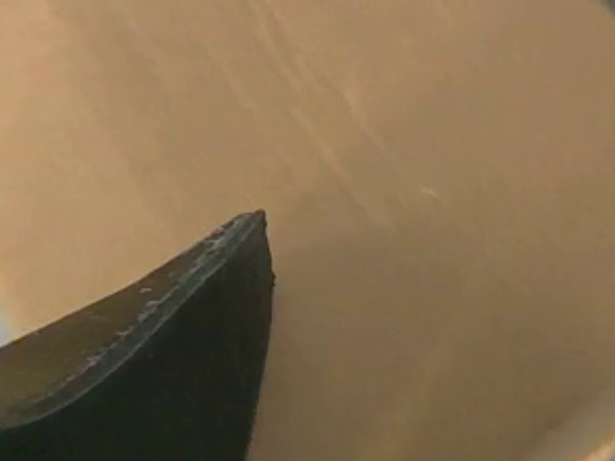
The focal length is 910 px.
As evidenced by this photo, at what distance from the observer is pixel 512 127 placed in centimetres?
20.1

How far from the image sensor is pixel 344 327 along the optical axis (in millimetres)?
166

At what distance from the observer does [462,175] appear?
0.623 feet

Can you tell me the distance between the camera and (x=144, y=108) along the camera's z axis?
17.8 centimetres

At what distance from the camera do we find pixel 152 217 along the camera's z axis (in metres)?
0.17

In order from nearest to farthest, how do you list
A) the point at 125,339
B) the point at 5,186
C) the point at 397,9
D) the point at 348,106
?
the point at 125,339
the point at 5,186
the point at 348,106
the point at 397,9

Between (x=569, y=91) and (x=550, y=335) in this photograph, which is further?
(x=569, y=91)

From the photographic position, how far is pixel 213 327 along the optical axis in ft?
0.39

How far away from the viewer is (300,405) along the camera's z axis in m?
0.16

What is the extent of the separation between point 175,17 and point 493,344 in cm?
9.2

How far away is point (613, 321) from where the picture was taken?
0.18 meters

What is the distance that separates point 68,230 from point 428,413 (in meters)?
0.07

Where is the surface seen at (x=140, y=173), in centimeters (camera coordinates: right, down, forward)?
(-2.9, -1.1, 17.1)

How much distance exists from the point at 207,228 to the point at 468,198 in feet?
0.18

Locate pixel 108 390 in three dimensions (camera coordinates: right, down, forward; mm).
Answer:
(-17, 14, 89)

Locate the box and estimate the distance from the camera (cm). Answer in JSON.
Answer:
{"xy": [285, 104], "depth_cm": 18.8}

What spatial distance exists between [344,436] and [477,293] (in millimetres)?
39

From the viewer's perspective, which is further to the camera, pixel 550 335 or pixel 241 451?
pixel 550 335
